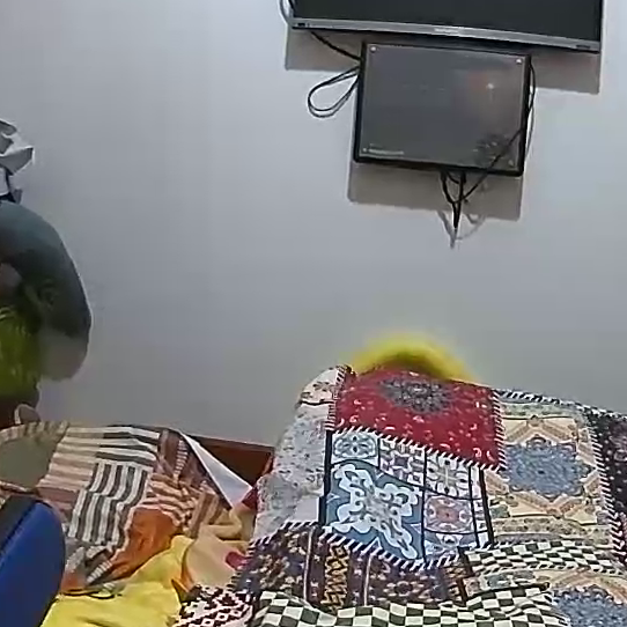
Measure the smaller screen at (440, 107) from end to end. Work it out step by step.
Real size ≈ 38.9 cm
Edges: (358, 102), (526, 114)
Size in the image = sqrt((526 - 358)^2 + (114 - 102)^2) = 168 px
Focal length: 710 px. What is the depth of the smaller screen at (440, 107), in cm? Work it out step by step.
Distance from the camera = focal length * real size / size in the image = 710 * 38.9 / 168 = 164.4 cm
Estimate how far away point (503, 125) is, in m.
1.584
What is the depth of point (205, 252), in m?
1.794
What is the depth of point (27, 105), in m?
1.766
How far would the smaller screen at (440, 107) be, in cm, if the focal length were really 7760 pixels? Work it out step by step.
Distance from the camera = focal length * real size / size in the image = 7760 * 38.9 / 168 = 1796.8 cm
